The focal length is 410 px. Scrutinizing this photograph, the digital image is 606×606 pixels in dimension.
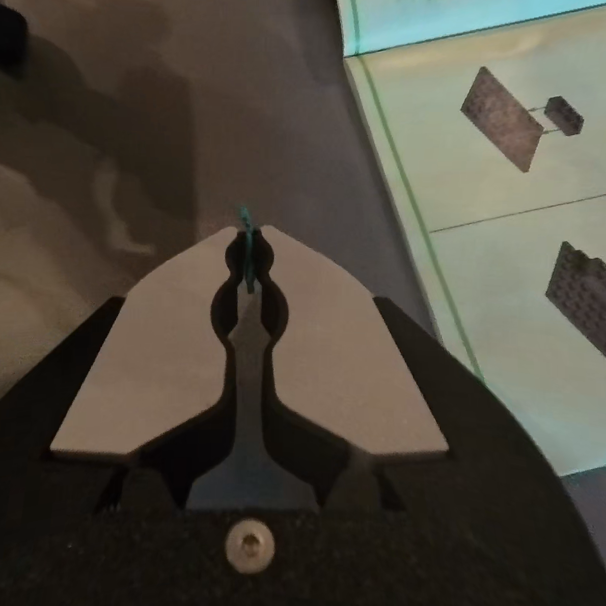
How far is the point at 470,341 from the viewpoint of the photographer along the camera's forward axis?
0.578ft

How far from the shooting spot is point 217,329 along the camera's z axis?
92 millimetres

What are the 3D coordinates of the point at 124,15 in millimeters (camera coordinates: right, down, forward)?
(-101, -163, 201)

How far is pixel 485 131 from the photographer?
197 millimetres

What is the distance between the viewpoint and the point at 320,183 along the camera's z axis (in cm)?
18.8

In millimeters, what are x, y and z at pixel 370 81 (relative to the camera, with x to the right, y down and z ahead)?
(32, -111, 197)

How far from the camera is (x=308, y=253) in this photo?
4.40 inches

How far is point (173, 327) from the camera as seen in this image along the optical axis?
8.5 cm

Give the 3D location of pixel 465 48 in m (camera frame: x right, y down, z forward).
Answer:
(0.080, -0.130, 0.205)

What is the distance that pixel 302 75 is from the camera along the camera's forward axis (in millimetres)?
200

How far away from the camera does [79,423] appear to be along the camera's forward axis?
6.6 centimetres

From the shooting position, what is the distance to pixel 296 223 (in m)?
0.183

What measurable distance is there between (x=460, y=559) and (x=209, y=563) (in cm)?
3.0
